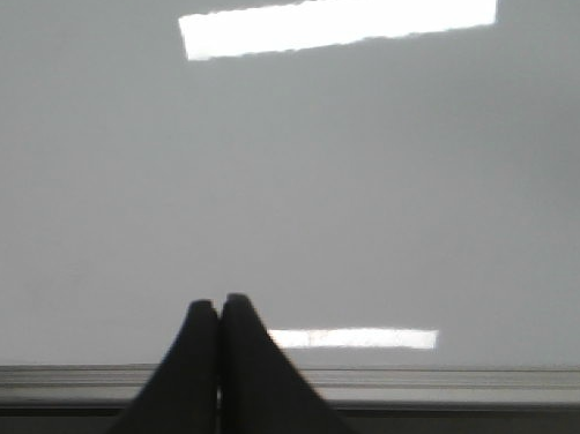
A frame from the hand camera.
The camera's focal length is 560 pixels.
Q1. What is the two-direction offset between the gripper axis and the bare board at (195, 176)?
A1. left by 1.3 cm; down by 3.9 cm

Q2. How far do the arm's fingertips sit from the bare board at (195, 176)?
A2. about 21.2 cm

